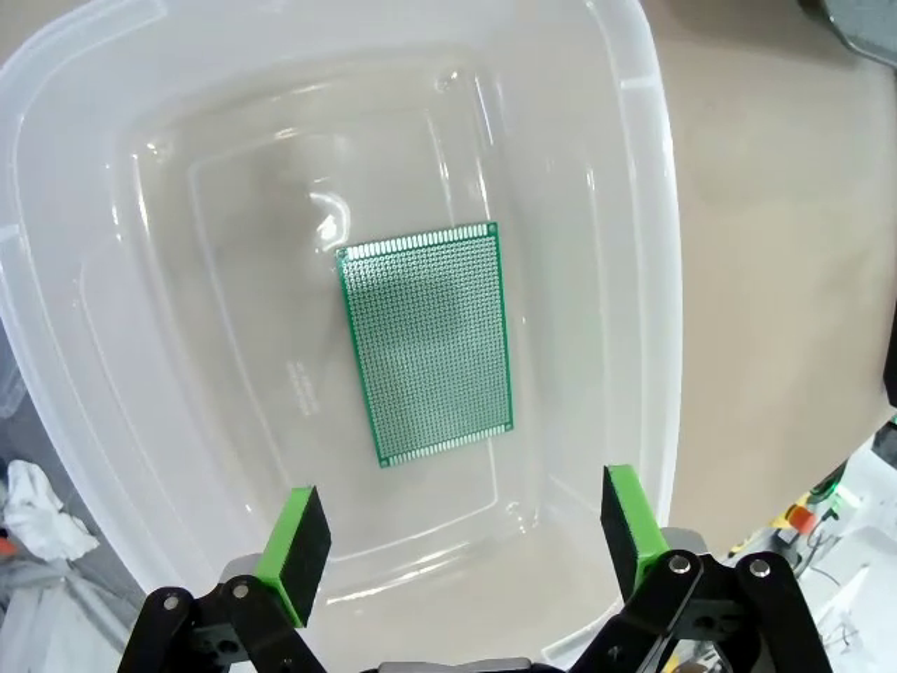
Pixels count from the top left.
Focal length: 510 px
[INFO] object width the green PCB (cm): 8.1
[INFO] which farther the box vs the green PCB: green PCB
